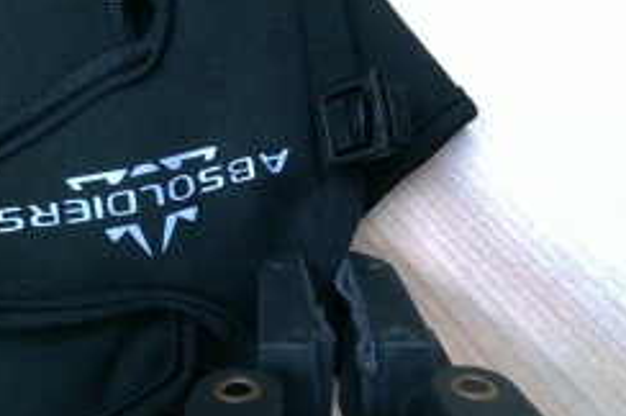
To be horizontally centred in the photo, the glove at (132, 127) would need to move right.
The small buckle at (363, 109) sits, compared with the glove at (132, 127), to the right in the photo.
